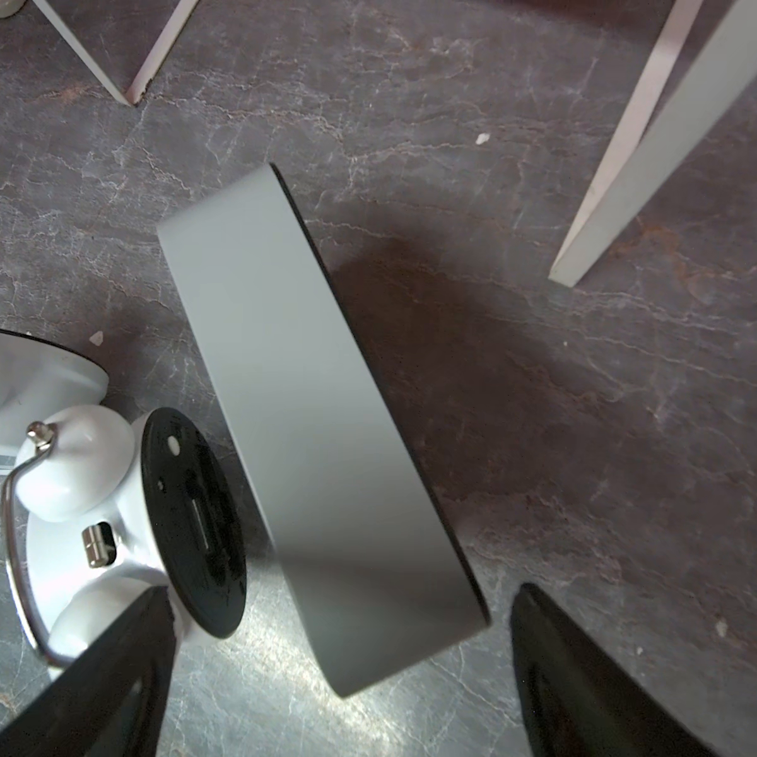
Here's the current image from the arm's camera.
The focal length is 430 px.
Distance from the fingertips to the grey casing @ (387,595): 1.4 cm.
